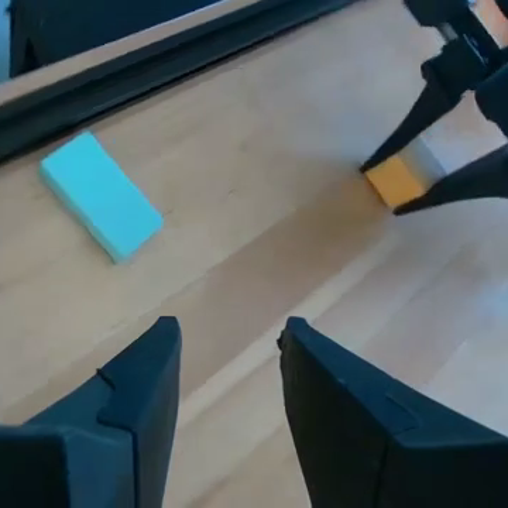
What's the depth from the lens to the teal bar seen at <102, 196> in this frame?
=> 0.225 m
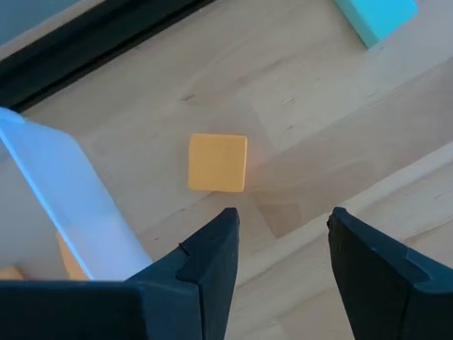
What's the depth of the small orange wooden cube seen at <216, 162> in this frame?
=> 0.161 m
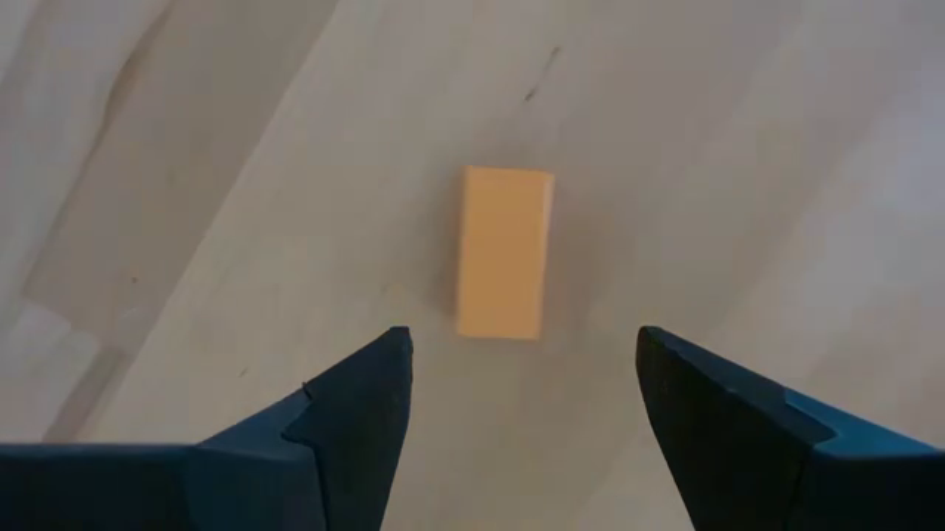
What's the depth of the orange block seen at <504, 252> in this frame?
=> 0.175 m
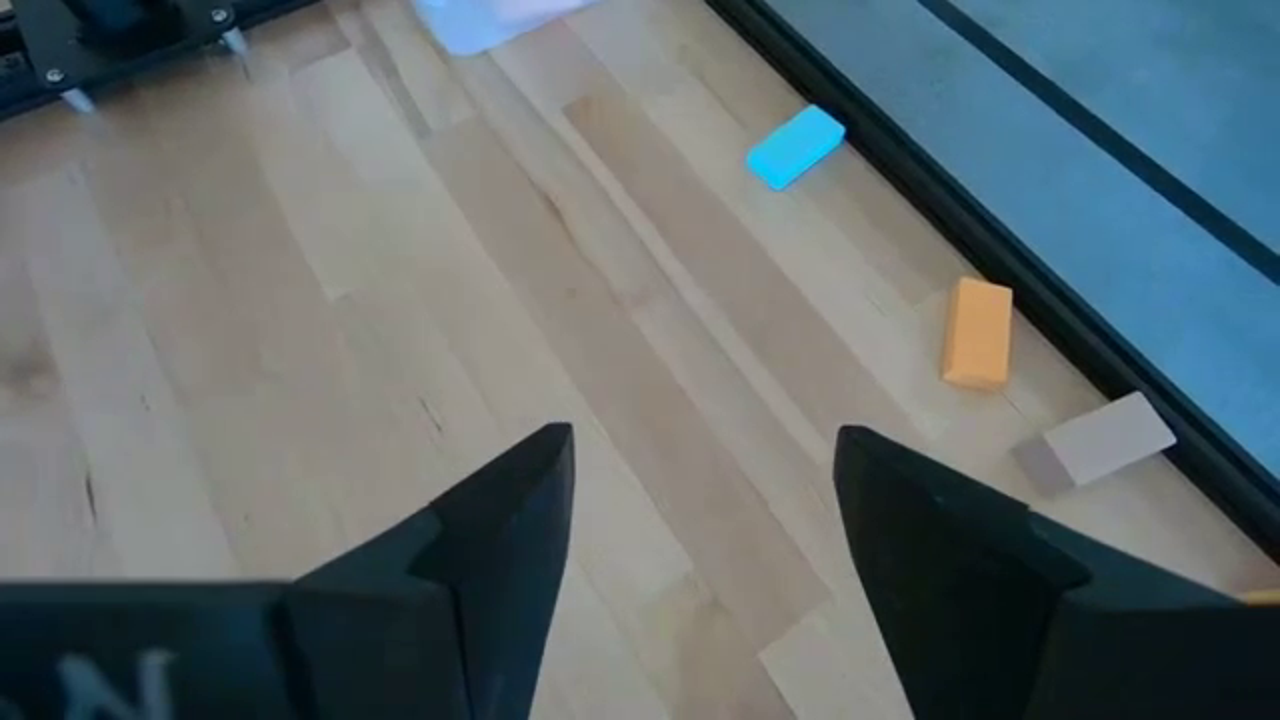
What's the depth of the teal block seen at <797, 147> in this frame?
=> 0.417 m
